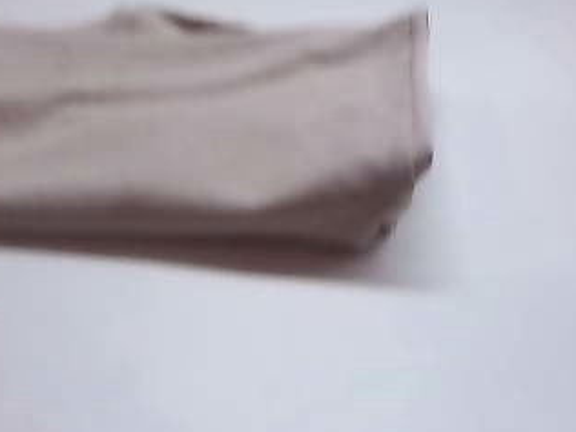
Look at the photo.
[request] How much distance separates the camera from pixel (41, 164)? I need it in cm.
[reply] 40.9
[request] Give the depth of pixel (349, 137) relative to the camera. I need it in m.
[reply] 0.385
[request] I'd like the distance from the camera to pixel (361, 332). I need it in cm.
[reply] 32.7
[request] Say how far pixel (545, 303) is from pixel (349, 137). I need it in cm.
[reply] 11.5
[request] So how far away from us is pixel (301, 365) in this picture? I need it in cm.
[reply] 31.2
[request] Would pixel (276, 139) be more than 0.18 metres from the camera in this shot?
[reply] Yep.
